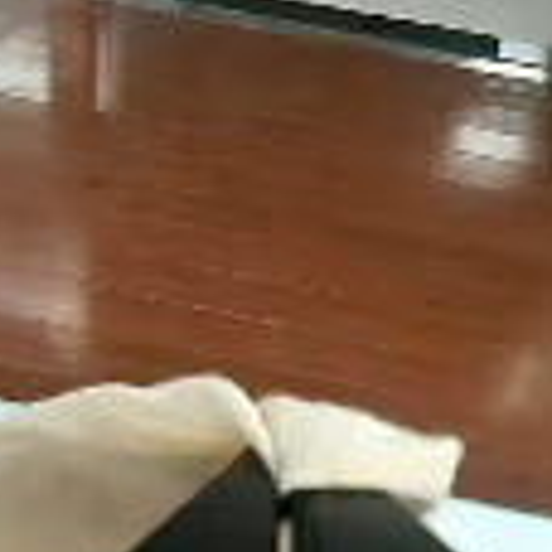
measured depth of the spot at (384, 21) (m) ... 1.31
distance camera to the spot at (438, 41) (m) ... 1.31
distance the spot at (515, 31) to the spot at (355, 21) (m) ... 0.19
the spot at (438, 41) to the spot at (384, 21) straight line (m) ... 0.07
